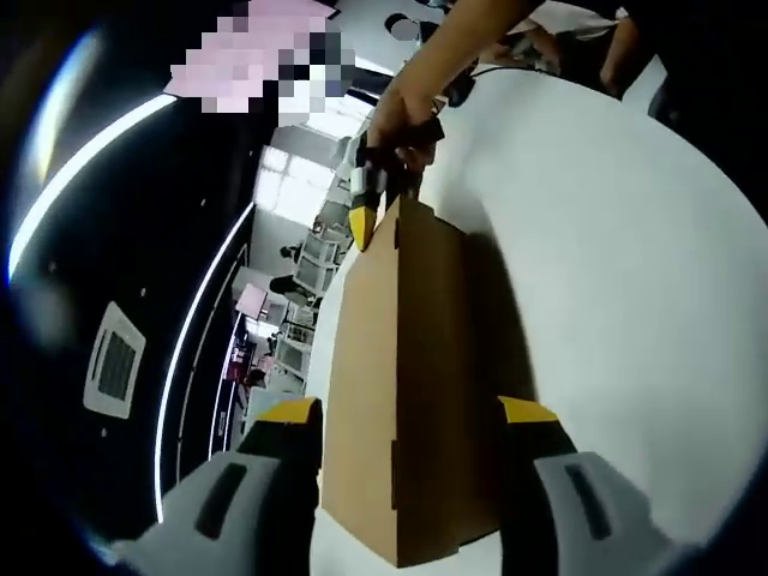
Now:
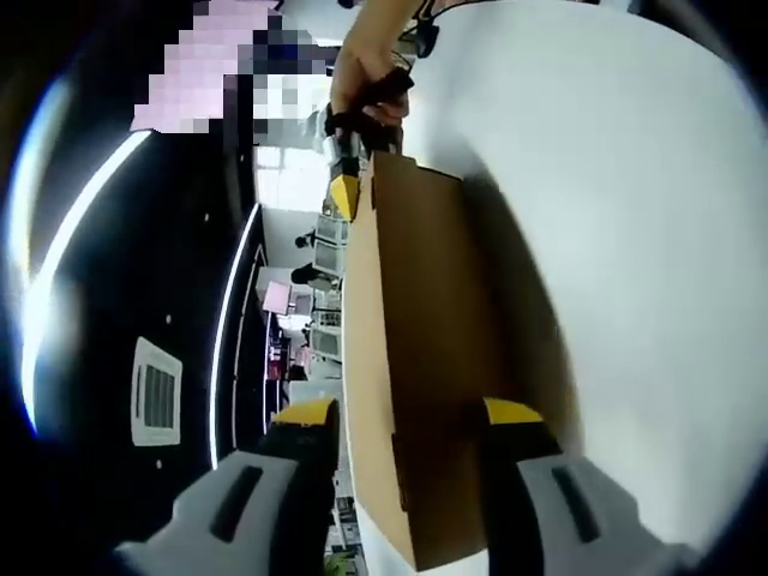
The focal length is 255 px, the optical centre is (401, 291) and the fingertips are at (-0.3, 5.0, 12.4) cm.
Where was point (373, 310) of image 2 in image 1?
[381, 338]
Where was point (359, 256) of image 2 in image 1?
[365, 285]
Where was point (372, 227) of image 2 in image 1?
[392, 264]
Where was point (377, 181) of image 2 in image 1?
[401, 224]
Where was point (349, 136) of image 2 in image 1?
[378, 172]
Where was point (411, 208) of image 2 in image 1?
[424, 255]
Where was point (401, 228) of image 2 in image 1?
[417, 271]
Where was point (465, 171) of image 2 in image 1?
[471, 227]
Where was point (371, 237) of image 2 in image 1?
[389, 272]
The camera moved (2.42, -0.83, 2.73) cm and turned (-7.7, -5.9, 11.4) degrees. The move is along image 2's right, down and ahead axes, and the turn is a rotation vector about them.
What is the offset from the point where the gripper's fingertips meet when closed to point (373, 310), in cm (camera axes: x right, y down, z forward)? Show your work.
In image 1: (381, 338)
Lens distortion: small
Corrected for the turn = (381, 338) rotated by (7.7, 5.9, -11.4) degrees = (413, 304)
Parallax in x = 413 − 373 = 40 px
Pixels from centre = 413 − 401 = 12 px
Depth = (focal length × move right − pixels from centre × move ahead) ÷ parallax = (255 × 2.42 − 12 × 2.73) ÷ 40 = (617.1 − 32.76) ÷ 40 = 584.34 ÷ 40 = 14.6 cm
Right of the camera = (x − centre x) × depth ÷ focal length = (373 − 401) × 14.6 ÷ 255 = -1.6 cm
Down from the camera = (y − centre y) × depth ÷ focal length = (310 − 291) × 14.6 ÷ 255 = 1.1 cm
Offset = (right, down, depth) − fingertips = (-1.6, 1.1, 14.6) − (-0.3, 5.0, 12.4) = (-1.3, -3.9, 2.2) cm
Would closing now pinch that exact spot? no
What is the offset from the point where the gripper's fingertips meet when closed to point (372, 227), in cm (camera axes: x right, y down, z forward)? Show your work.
In image 1: (392, 264)
Lens distortion: small
Corrected for the turn = (392, 264) rotated by (7.7, 5.9, -11.4) degrees = (409, 229)
Parallax in x = 409 − 372 = 37 px
Pixels from centre = 409 − 401 = 8 px
Depth = (focal length × move right − pixels from centre × move ahead) ÷ parallax = (255 × 2.42 − 8 × 2.73) ÷ 37 = (617.1 − 21.84) ÷ 37 = 595.26 ÷ 37 = 16.1 cm
Right of the camera = (x − centre x) × depth ÷ focal length = (372 − 401) × 16.1 ÷ 255 = -1.8 cm
Down from the camera = (y − centre y) × depth ÷ focal length = (227 − 291) × 16.1 ÷ 255 = -4.0 cm
Offset = (right, down, depth) − fingertips = (-1.8, -4.0, 16.1) − (-0.3, 5.0, 12.4) = (-1.5, -9.0, 3.7) cm
Would closing now pinch that exact spot? no
